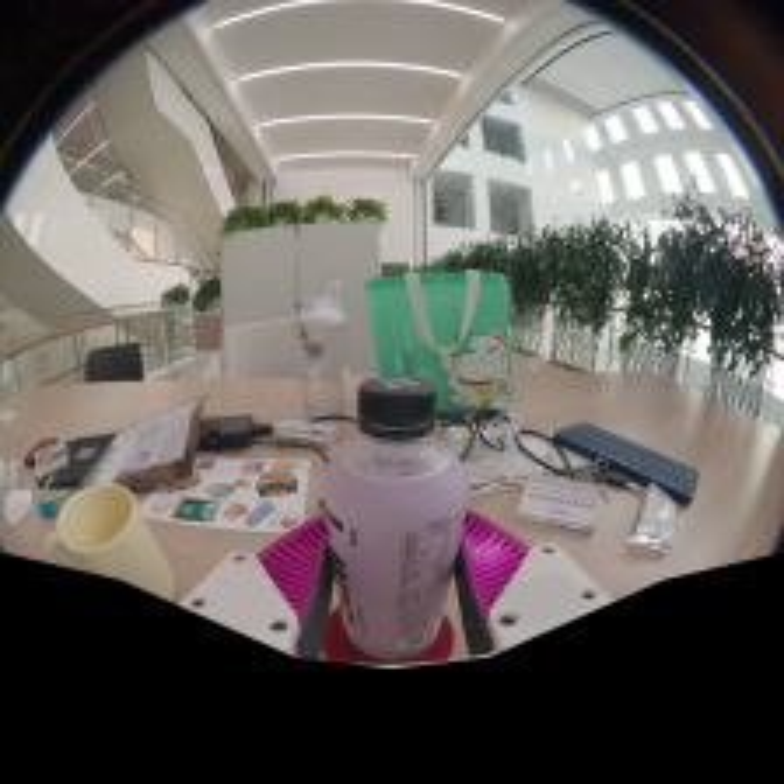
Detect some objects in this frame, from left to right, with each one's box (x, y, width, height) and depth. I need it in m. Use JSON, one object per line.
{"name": "sticker sheet", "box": [144, 458, 168, 74], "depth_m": 0.313}
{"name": "green plant", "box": [161, 284, 28, 24], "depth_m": 2.436}
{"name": "green plant", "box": [192, 276, 28, 36], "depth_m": 2.562}
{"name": "black power adapter", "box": [200, 416, 73, 36], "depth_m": 0.408}
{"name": "green plant", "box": [220, 206, 50, 28], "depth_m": 2.356}
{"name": "green plant", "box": [270, 200, 31, 24], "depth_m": 2.514}
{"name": "clear plastic bottle", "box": [298, 280, 48, 136], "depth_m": 0.474}
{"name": "green plant", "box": [301, 196, 45, 28], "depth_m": 2.537}
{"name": "clear plastic bottle", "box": [322, 378, 147, 284], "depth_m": 0.088}
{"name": "green plant", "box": [346, 200, 42, 24], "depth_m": 2.603}
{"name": "green tote bag", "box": [364, 270, 150, 143], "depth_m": 0.505}
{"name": "white card", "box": [518, 476, 84, 56], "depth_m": 0.287}

